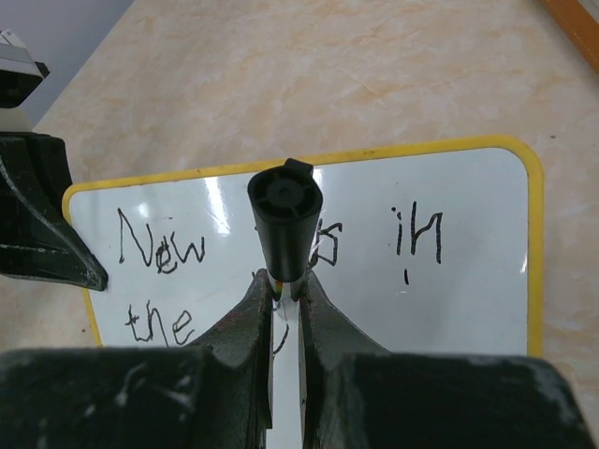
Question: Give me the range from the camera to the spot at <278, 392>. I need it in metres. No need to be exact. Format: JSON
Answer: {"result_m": 0.24}

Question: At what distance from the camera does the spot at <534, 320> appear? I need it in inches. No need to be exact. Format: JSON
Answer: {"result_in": 7}

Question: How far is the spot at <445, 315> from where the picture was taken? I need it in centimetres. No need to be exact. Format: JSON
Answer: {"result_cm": 19}

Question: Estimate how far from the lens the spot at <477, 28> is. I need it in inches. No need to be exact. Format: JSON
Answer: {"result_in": 15}

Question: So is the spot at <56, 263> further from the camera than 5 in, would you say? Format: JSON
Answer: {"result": true}

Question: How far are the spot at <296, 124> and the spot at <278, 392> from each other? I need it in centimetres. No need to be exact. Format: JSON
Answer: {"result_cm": 28}

